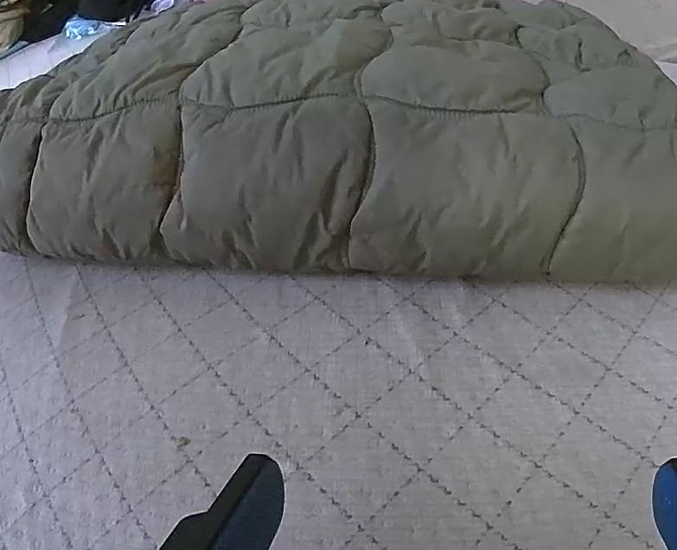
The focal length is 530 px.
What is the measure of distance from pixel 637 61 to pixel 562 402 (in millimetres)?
265

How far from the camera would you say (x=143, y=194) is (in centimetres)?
26.4

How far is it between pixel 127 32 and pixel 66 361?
26.3 centimetres

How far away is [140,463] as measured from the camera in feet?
0.697

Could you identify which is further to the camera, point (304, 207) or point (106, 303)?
point (106, 303)

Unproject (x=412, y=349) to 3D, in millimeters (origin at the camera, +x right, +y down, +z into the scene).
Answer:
(35, 36, 250)

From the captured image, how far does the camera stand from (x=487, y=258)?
10.06 inches

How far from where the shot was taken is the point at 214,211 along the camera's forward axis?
26.0 cm

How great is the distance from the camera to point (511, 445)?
20.4 centimetres

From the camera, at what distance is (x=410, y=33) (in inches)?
12.08

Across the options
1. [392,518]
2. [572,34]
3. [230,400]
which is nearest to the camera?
[392,518]

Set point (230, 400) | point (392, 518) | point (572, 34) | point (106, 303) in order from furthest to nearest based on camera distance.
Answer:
point (572, 34) > point (106, 303) > point (230, 400) > point (392, 518)

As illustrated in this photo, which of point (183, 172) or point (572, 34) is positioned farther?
point (572, 34)

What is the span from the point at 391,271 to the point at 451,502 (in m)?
0.125

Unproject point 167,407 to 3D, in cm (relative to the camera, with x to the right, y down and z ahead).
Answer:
(-8.2, 5.9, 23.4)

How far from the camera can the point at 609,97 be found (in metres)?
0.260

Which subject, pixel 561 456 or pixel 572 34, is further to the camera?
pixel 572 34

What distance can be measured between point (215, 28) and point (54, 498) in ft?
0.948

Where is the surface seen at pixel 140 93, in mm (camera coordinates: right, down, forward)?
(-117, -102, 277)

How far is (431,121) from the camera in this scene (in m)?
0.247

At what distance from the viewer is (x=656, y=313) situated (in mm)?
250

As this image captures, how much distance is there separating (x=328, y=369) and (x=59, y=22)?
869mm

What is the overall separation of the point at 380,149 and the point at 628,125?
0.433 feet
